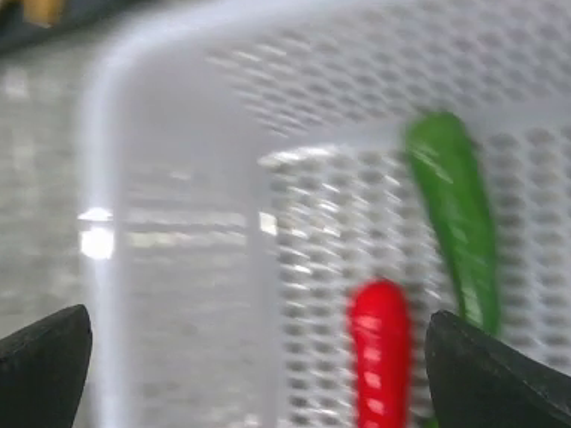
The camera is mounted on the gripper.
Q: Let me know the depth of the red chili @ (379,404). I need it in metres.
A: approx. 0.264 metres
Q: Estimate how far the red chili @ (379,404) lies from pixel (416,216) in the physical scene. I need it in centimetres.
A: approx. 9.3 centimetres
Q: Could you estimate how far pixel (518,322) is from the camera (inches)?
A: approx. 10.9 inches
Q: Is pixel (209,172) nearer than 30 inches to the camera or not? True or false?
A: true
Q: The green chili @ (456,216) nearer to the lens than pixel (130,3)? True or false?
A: true
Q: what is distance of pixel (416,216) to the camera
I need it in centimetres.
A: approx. 29.3 centimetres
